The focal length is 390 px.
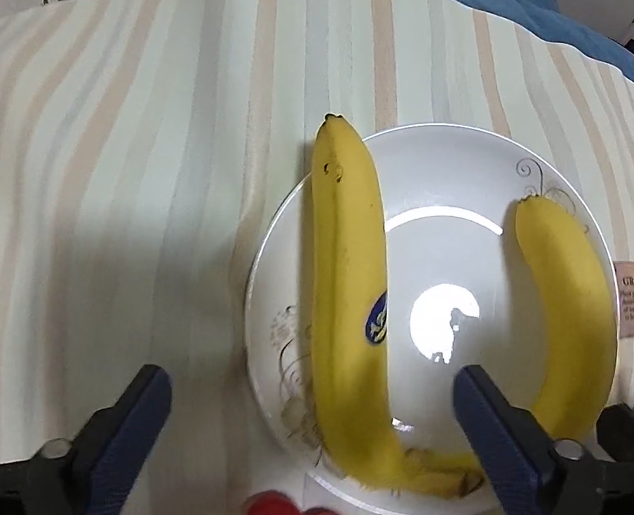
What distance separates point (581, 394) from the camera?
5.77 inches

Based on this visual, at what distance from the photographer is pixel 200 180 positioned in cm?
17.3

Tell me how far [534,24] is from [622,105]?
9.5cm

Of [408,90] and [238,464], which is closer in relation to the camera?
[238,464]

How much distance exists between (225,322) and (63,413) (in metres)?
0.086

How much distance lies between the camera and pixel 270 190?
0.181 meters

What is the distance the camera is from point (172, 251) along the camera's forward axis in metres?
0.161

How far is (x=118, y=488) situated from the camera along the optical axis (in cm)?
6.8

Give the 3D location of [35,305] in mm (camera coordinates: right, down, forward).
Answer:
(-126, 22, 140)

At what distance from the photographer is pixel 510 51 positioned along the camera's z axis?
0.706 ft

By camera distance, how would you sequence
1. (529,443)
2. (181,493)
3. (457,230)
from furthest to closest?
(457,230)
(181,493)
(529,443)

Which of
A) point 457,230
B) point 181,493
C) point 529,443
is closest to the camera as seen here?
point 529,443

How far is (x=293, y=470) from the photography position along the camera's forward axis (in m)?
0.150

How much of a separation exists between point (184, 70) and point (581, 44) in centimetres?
31.2

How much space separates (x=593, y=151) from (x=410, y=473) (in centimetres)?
21.8

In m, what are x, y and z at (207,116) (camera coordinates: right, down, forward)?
(-0.055, -0.071, 0.180)

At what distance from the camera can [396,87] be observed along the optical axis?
0.635 ft

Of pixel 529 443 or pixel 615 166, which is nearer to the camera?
pixel 529 443

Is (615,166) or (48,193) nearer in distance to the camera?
(48,193)

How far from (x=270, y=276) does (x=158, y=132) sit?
0.295ft

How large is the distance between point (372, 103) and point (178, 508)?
8.48 inches

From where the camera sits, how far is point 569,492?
0.053 metres

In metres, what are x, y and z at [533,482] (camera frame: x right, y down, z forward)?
(0.046, 0.047, 0.062)
